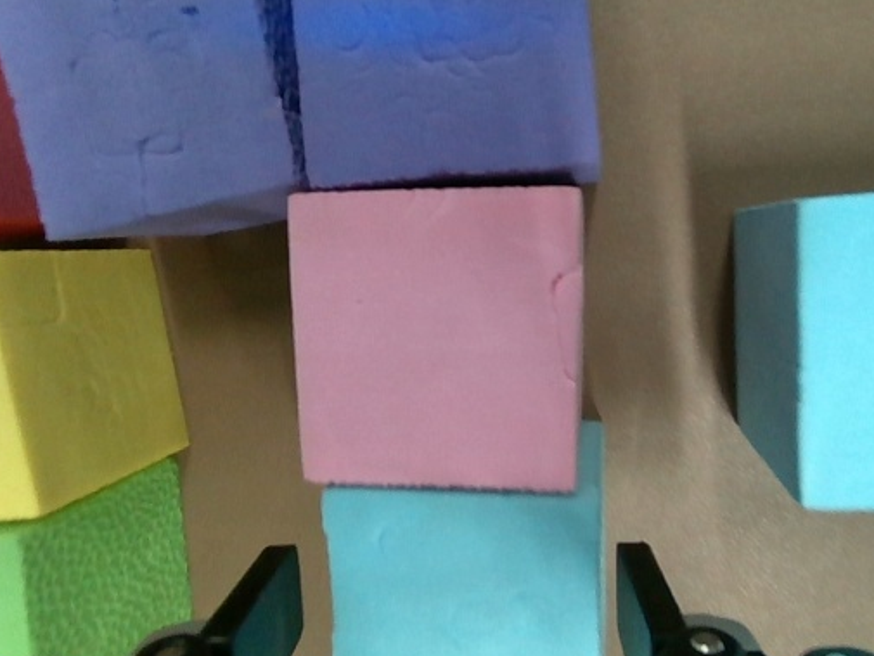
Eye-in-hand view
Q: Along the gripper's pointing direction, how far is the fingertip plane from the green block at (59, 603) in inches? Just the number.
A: 0.2
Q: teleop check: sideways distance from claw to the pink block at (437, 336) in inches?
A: left: 0.1
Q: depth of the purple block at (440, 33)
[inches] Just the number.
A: 5.1
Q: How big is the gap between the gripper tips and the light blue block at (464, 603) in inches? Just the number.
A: 0.9
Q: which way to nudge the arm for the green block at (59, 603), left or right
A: left
